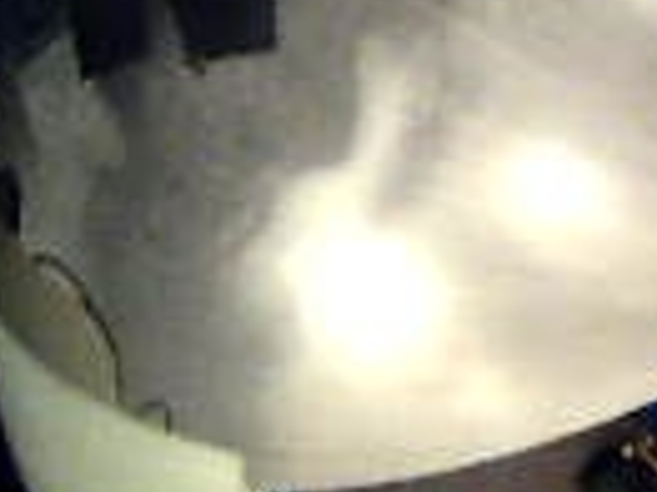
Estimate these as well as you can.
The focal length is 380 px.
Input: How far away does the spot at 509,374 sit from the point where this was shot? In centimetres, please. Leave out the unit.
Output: 24.7
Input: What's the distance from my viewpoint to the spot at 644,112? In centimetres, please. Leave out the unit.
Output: 16.2
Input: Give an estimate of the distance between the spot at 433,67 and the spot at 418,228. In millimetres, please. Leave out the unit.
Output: 79
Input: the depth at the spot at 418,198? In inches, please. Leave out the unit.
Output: 7.6
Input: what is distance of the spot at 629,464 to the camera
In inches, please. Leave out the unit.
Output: 57.8
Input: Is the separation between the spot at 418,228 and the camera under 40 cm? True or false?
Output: True
